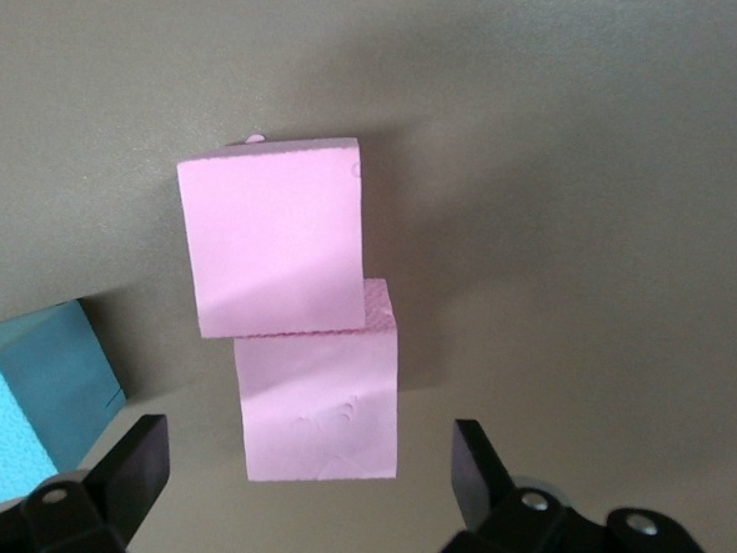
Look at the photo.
Input: Plotting raw top-origin pixel (x, y) centers on a standard y-up chart, which point sits nearer the chart's bottom, the light blue block @ column 35, row 383 or the pink block @ column 271, row 209?
(A) the light blue block
(B) the pink block
Output: B
Input: Compared with the light blue block @ column 35, row 383, does the pink block @ column 271, row 209 have more room between it and the photo's bottom edge?
(A) yes
(B) no
Output: A
Input: If this picture were rotated 180 degrees, would the pink block @ column 271, row 209 end up to the right or left of the light blue block @ column 35, row 383?
(A) right
(B) left
Output: B
Input: Which side of centre, right or left, is the only one the light blue block @ column 35, row 383 is absent from?
(A) left
(B) right
Output: B
